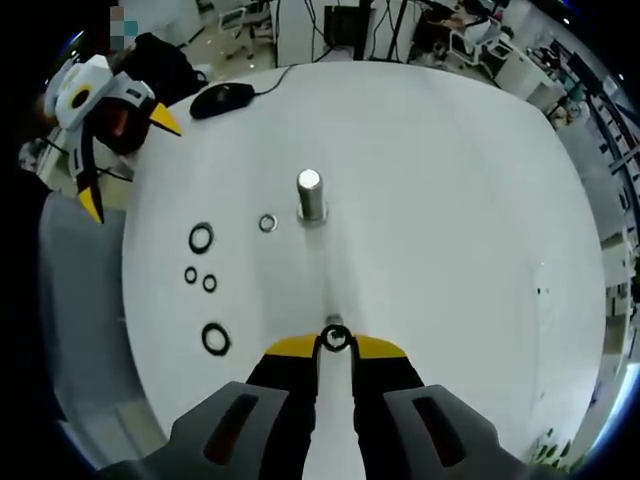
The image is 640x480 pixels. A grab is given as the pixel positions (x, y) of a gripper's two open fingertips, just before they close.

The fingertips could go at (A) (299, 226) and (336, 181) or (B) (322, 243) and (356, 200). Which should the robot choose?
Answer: A

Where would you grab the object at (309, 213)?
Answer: [[303, 168], [322, 232]]

